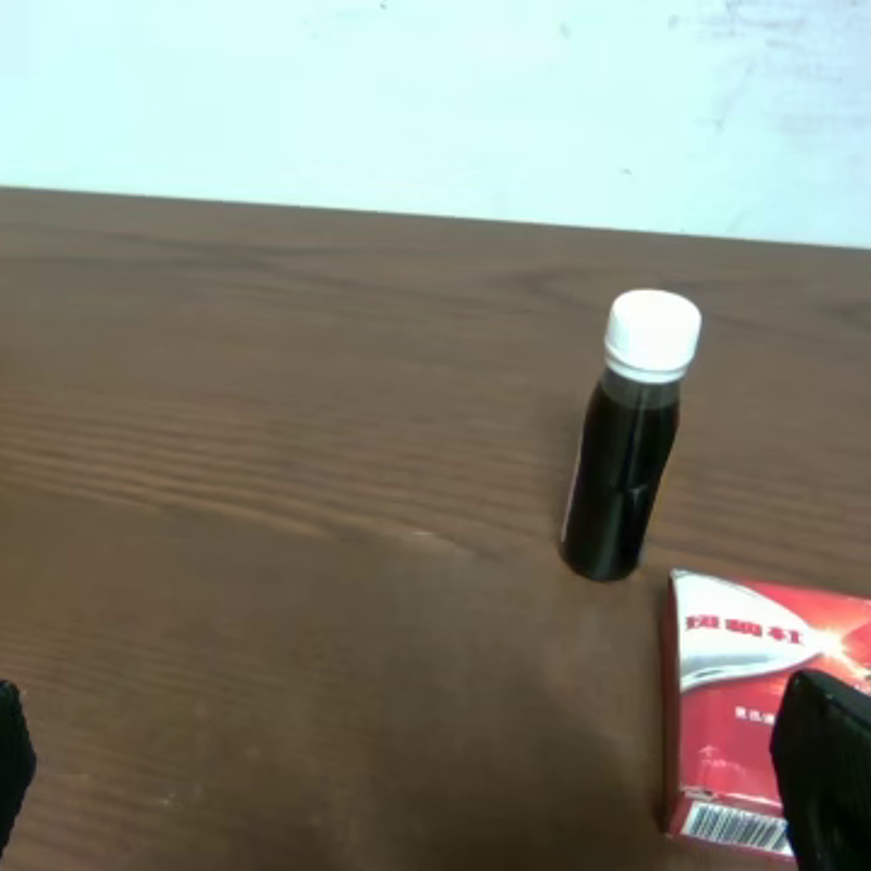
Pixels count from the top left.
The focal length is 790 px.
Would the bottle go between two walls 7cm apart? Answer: yes
